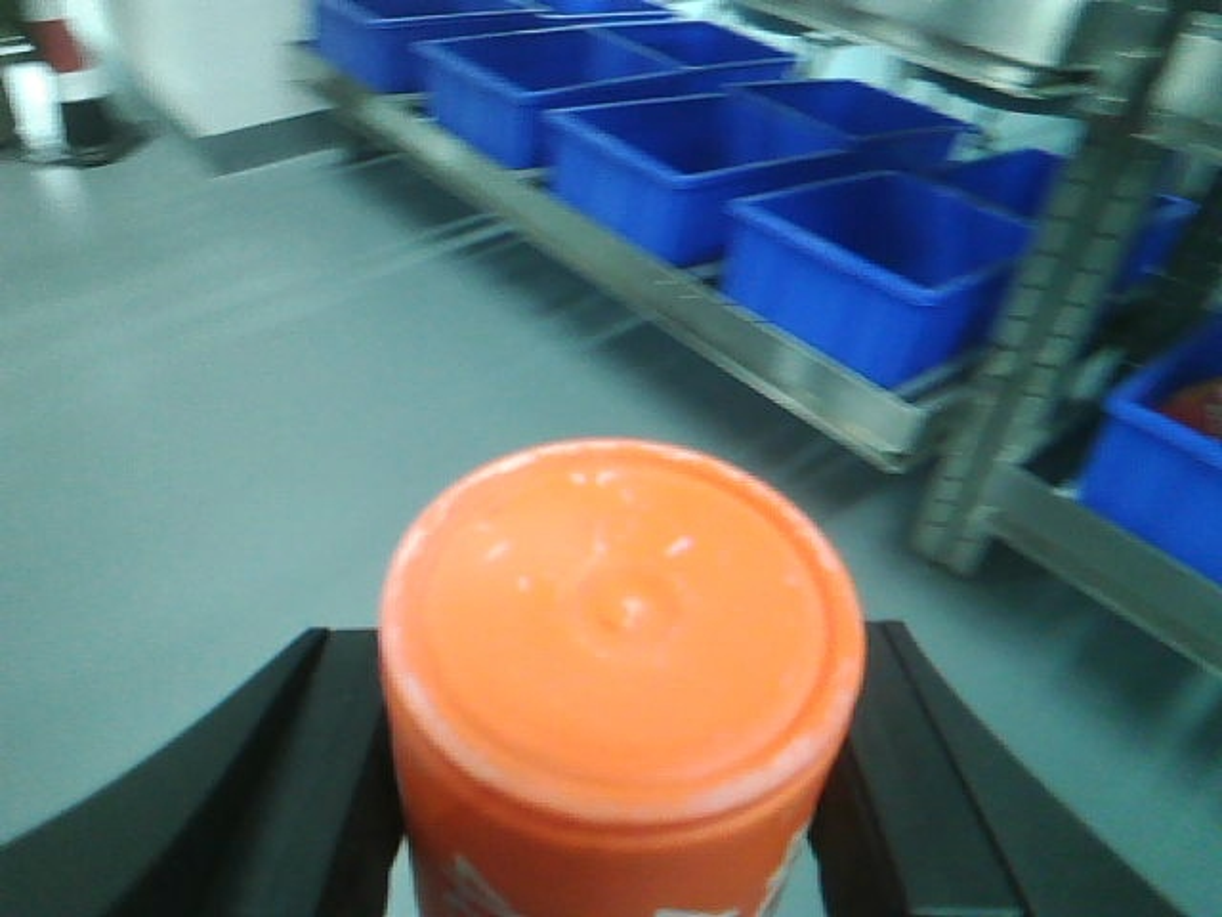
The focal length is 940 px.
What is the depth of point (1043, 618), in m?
1.501
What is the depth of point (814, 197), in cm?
154.6
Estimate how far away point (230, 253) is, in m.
2.162
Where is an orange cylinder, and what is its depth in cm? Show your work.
Location: (621, 612)
Opposite edges: (380, 678), (863, 678)
Size in the image = 863 - 380 = 483 px
Actual size: about 4.9 cm
Depth = focal length * actual size / size in the image = 940 * 4.9 / 483 = 9.5 cm
